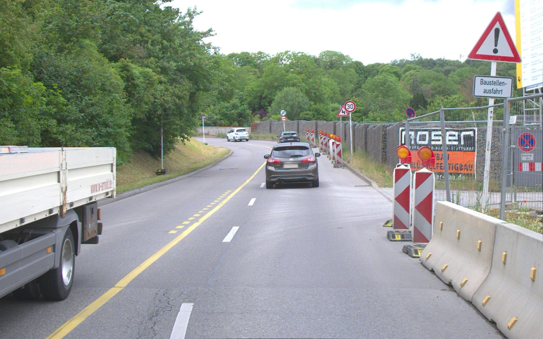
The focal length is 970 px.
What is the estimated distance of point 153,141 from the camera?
155 ft

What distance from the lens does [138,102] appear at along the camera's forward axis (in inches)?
1525

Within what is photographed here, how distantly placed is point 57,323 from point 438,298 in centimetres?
394

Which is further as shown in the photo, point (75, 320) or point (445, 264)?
point (445, 264)

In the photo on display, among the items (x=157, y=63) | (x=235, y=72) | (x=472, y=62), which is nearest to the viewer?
(x=472, y=62)

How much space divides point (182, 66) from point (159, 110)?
2.83 metres

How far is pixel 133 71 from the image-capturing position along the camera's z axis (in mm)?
37573

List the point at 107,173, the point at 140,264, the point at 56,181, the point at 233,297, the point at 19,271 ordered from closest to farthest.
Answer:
the point at 19,271, the point at 56,181, the point at 233,297, the point at 107,173, the point at 140,264

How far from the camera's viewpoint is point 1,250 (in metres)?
7.90

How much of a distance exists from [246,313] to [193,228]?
29.7ft

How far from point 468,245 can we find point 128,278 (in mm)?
3954

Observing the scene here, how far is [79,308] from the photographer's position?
369 inches

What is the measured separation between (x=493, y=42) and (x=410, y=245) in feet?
11.3

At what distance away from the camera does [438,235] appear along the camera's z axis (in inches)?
543

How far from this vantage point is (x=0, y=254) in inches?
306

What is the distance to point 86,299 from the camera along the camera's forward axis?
10025 millimetres

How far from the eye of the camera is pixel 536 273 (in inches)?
312

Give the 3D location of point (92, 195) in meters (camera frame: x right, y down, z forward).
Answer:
(-1.82, 0.31, 9.96)

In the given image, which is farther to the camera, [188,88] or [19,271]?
[188,88]

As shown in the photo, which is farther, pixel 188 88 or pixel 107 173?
pixel 188 88

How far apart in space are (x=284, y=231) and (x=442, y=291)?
712 cm

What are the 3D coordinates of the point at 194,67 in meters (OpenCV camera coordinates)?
(-3.72, -4.86, 47.94)

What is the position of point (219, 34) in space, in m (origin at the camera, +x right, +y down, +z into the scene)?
(-2.56, -6.67, 49.21)
